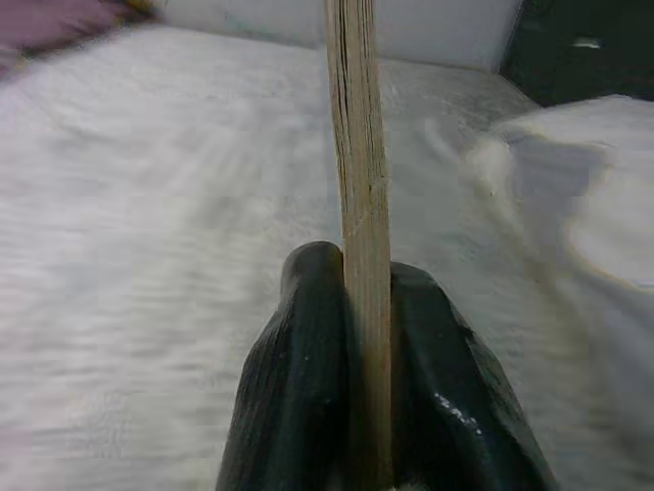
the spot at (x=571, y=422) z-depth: 309 mm
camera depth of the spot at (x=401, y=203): 548 mm
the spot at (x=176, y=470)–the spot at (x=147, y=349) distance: 94 mm
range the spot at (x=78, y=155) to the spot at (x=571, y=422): 598 mm
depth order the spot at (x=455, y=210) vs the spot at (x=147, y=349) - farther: The spot at (x=455, y=210)
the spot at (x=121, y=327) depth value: 315 mm
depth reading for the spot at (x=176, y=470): 239 mm
